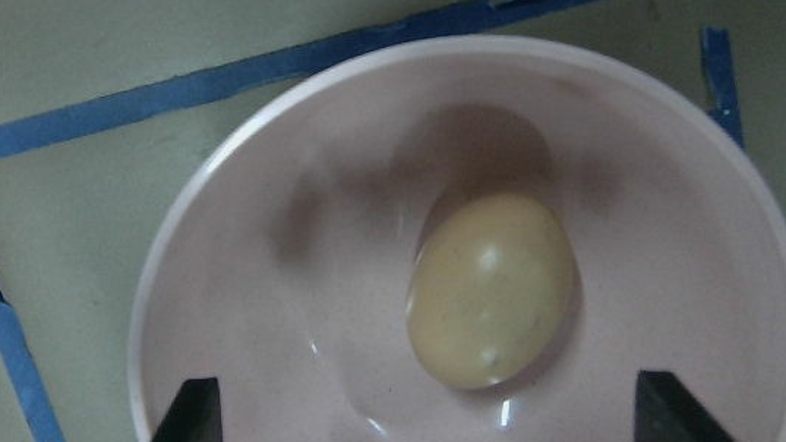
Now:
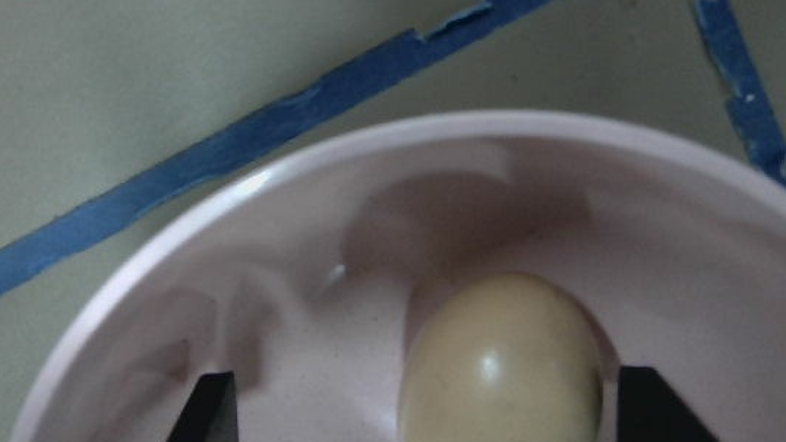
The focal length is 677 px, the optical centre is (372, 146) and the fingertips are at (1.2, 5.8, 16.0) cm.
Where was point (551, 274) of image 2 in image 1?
[548, 203]
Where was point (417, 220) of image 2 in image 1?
[457, 140]
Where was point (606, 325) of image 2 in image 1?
[578, 259]
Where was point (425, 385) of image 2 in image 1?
[440, 256]
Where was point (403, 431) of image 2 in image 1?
[411, 300]
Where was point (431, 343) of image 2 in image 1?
[447, 232]
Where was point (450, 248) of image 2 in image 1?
[474, 170]
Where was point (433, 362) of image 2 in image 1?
[449, 243]
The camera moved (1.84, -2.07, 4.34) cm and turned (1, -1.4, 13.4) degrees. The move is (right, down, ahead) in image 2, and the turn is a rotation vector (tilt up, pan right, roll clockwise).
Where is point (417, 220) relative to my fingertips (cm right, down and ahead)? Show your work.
In image 1: (457, 140)
Lens distortion: small
Without the rotation = (457, 140) rotated by (-1, 1.4, -13.4) degrees = (471, 130)
Parallax in y = 130 − 220 = -90 px
Pixels from centre = 130 − 146 = -16 px
Depth = (focal length × move down − pixels from centre × move ahead) / parallax = (677 × (-2.07) − (-16) × 4.34) / (-90) = (-1401.39 − (-69.44)) / (-90) = -1331.95 / (-90) = 14.8 cm
Right of the camera = (x − centre x) × depth / focal length = (417 − 372) × 14.8 / 677 = 1.0 cm
Down from the camera = (y − centre y) × depth / focal length = (220 − 146) × 14.8 / 677 = 1.6 cm
Offset = (right, down, depth) − fingertips = (1.0, 1.6, 14.8) − (1.2, 5.8, 16.0) = (-0.2, -4.2, -1.2) cm
Between the fingers? no
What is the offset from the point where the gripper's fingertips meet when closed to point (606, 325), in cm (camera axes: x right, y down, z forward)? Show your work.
In image 1: (578, 259)
Lens distortion: small
Without the rotation = (578, 259) rotated by (-1, 1.4, -13.4) degrees = (619, 219)
Parallax in y = 219 − 325 = -106 px
Pixels from centre = 219 − 146 = 73 px
Depth = (focal length × move down − pixels from centre × move ahead) / parallax = (677 × (-2.07) − 73 × 4.34) / (-106) = (-1401.39 − 316.82) / (-106) = -1718.21 / (-106) = 16.2 cm
Right of the camera = (x − centre x) × depth / focal length = (606 − 372) × 16.2 / 677 = 5.6 cm
Down from the camera = (y − centre y) × depth / focal length = (325 − 146) × 16.2 / 677 = 4.3 cm
Offset = (right, down, depth) − fingertips = (5.6, 4.3, 16.2) − (1.2, 5.8, 16.0) = (4.4, -1.5, 0.2) cm
Between the fingers? maybe
